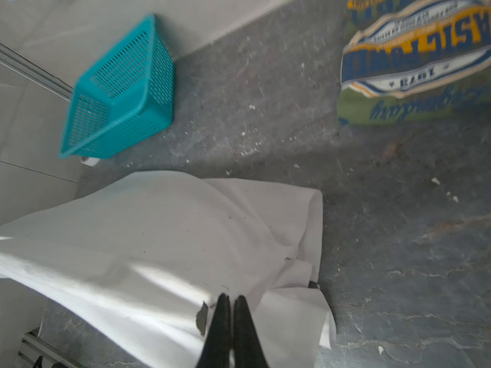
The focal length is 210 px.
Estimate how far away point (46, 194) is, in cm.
67.5
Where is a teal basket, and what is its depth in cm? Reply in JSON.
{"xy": [121, 99], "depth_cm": 66.5}
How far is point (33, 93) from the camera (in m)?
0.668
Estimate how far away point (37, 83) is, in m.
0.680
